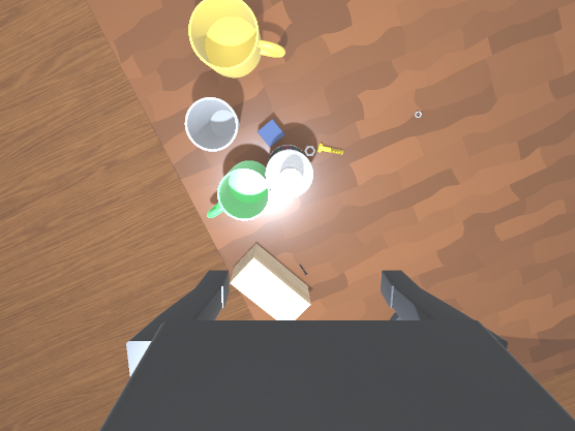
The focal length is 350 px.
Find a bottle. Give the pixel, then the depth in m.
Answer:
[289, 172], 0.433 m

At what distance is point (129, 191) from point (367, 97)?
1.172 m

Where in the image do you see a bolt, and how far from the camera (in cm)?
(328, 149), 57.2 cm

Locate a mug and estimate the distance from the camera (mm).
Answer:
(243, 192), 594 mm

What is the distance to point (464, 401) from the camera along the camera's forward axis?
63 mm

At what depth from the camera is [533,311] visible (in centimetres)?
67.1

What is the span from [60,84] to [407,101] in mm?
1336

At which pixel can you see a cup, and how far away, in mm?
(211,124), 564 mm

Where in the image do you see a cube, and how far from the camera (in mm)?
[271, 132], 543 mm

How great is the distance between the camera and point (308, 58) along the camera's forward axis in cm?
54.4

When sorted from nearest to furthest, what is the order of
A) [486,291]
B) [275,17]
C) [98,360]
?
[275,17] → [486,291] → [98,360]

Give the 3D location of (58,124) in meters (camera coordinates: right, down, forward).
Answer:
(-0.890, -0.354, 1.364)

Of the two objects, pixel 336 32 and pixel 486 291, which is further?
pixel 486 291

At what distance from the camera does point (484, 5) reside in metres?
0.530

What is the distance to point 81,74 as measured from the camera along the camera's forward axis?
4.324 feet

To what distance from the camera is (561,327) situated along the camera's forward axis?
0.681 meters

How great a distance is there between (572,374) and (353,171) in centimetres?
188.1

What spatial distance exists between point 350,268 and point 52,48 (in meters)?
1.379

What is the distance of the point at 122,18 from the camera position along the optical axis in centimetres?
52.4

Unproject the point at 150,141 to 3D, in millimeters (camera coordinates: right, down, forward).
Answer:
(-540, -294, 1388)

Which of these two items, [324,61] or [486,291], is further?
[486,291]

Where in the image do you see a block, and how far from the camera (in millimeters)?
(270, 285), 571 millimeters

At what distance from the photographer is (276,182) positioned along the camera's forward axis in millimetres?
462
